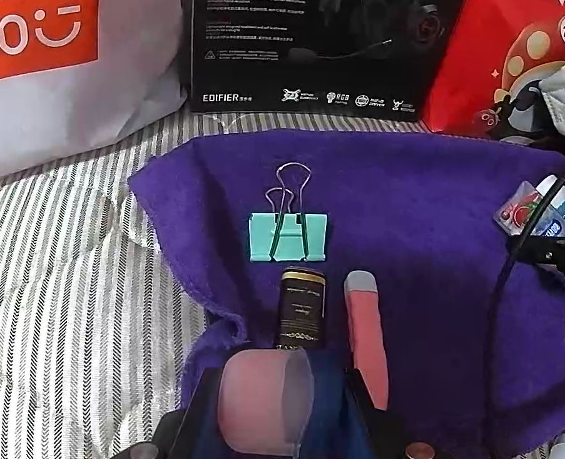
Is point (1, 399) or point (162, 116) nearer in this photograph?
point (1, 399)

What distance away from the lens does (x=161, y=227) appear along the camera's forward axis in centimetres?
18.7

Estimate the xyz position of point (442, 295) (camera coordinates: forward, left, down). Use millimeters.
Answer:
(212, -95, 37)

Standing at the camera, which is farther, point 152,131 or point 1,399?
point 152,131

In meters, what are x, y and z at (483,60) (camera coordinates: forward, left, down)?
(0.280, -0.173, -0.154)

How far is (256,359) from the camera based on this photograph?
112mm

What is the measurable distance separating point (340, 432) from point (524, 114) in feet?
1.18

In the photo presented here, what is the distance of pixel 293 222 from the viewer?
207 mm

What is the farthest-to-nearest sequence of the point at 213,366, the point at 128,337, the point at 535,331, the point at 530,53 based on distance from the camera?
the point at 530,53
the point at 535,331
the point at 128,337
the point at 213,366

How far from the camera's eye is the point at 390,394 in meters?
0.17

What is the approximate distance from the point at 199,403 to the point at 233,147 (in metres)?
0.17

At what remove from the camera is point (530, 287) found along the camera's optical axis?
0.23 m

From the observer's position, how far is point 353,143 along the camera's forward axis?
0.25 meters

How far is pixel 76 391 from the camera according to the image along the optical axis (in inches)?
6.09

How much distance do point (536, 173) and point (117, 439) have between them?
0.37m

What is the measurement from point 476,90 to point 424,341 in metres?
0.24

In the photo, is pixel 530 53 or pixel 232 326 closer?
pixel 232 326

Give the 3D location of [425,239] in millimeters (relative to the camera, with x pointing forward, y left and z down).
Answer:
(239, -94, 5)

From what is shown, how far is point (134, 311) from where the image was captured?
0.19 m

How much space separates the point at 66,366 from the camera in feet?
0.53

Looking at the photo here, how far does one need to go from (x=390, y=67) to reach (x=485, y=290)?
197 millimetres

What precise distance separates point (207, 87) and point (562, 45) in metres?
0.32

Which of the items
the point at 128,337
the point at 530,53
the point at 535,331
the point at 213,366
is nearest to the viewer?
the point at 213,366
